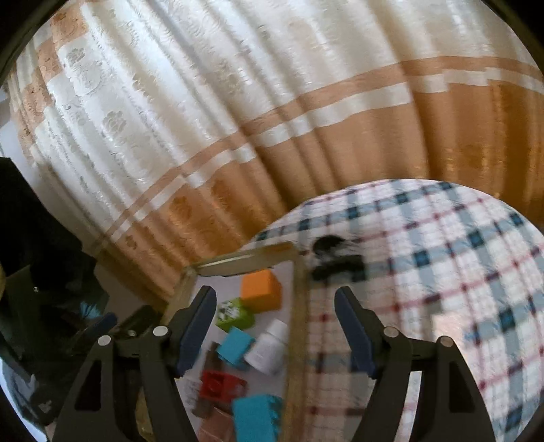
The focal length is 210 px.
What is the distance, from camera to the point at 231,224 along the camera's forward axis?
0.512 metres

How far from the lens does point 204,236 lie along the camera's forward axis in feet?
2.112

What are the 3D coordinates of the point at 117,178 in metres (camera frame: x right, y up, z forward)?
(-0.513, 0.182, 0.521)

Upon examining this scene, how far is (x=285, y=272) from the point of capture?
28.4 centimetres

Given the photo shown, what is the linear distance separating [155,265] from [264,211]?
610 millimetres

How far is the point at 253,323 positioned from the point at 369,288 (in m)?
0.145

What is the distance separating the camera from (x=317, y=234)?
31.6 centimetres

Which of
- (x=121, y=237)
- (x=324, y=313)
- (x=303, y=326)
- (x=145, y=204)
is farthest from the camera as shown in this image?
(x=121, y=237)

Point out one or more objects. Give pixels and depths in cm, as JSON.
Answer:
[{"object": "black hair clip", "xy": [335, 260], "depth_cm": 23.9}, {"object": "plaid tablecloth", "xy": [442, 272], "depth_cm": 17.4}, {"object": "orange cube", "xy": [262, 291], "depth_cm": 23.4}, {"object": "white bottle", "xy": [269, 347], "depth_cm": 18.2}]

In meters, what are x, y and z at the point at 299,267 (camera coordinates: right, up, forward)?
(0.030, -0.040, 0.246)

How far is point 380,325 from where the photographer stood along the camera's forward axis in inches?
2.91

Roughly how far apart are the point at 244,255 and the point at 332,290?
0.439 ft

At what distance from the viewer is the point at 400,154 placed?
0.989ft

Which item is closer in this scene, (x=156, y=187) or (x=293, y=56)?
(x=293, y=56)

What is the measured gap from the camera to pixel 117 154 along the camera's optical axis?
42.7cm

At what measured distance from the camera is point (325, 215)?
333 mm

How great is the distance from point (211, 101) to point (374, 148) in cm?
31.1

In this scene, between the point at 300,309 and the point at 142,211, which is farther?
the point at 142,211
